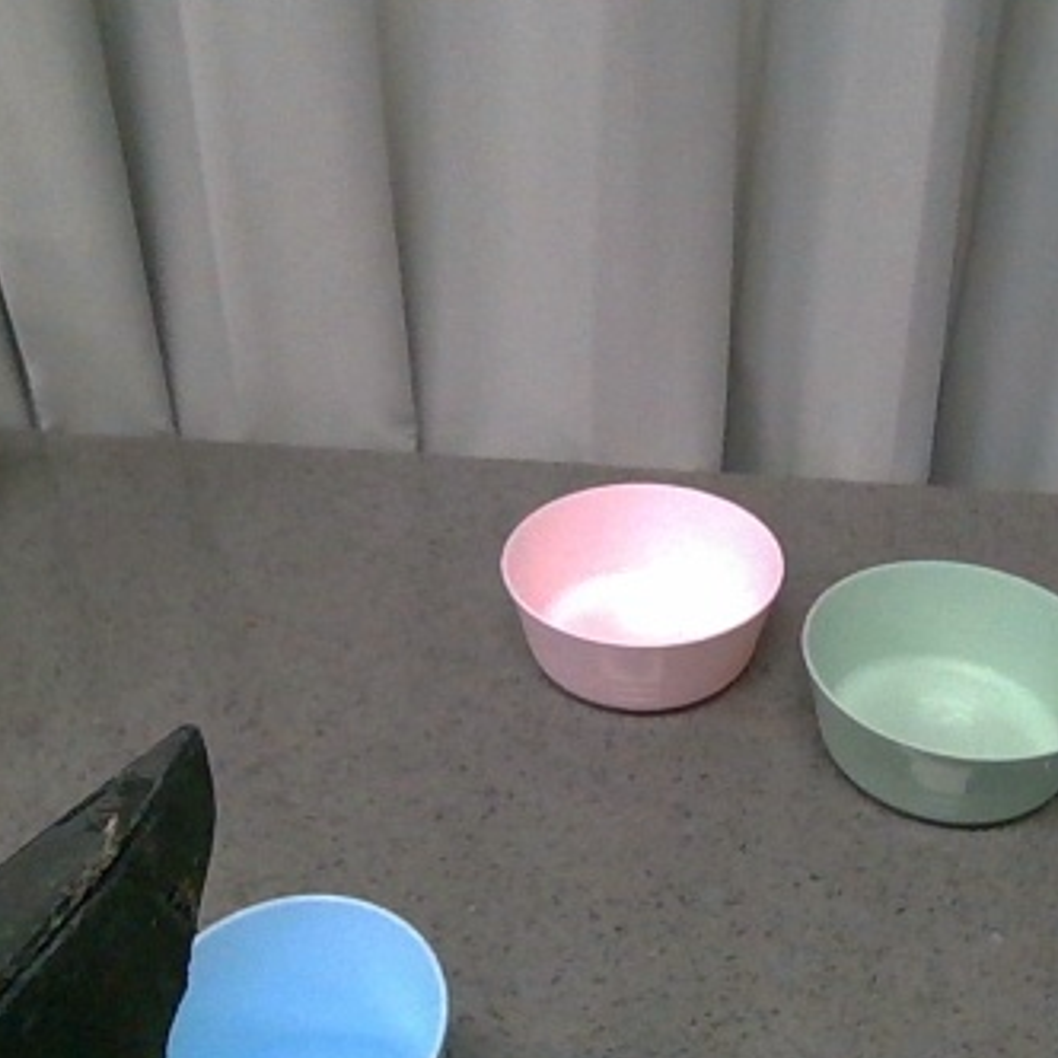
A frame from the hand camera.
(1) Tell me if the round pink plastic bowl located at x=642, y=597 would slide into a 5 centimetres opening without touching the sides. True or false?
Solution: false
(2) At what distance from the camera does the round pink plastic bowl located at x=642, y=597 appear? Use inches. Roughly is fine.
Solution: approx. 23 inches
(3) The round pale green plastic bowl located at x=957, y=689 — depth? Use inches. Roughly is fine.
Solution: approx. 21 inches
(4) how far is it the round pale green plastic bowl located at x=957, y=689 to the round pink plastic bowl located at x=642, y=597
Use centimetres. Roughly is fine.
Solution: approx. 15 centimetres
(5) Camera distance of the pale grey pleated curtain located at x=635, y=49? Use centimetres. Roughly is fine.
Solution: approx. 57 centimetres
